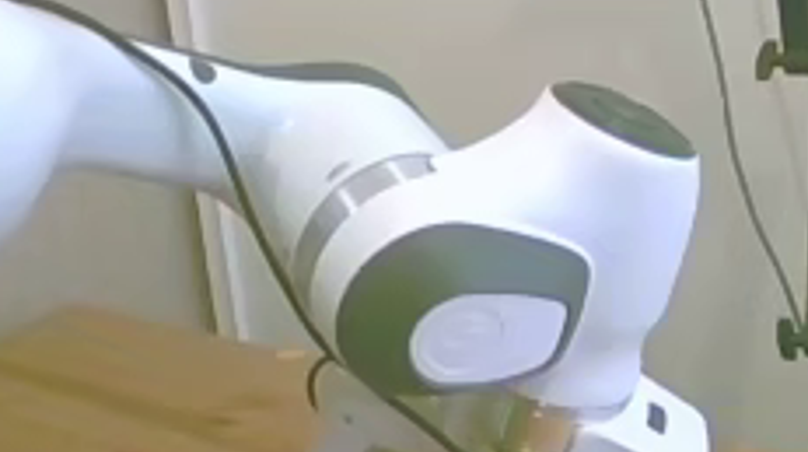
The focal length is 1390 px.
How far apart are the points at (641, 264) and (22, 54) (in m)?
0.28
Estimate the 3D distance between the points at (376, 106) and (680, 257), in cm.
14.8
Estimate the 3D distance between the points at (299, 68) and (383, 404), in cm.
16.9
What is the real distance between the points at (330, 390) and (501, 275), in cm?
17.7
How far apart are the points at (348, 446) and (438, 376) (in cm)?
14.3
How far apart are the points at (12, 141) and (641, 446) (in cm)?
33.6
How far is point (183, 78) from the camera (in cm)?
60.4
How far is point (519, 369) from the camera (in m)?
0.57
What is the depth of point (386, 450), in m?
0.69
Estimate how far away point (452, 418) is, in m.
0.66
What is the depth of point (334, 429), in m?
0.69
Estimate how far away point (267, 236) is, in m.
0.63
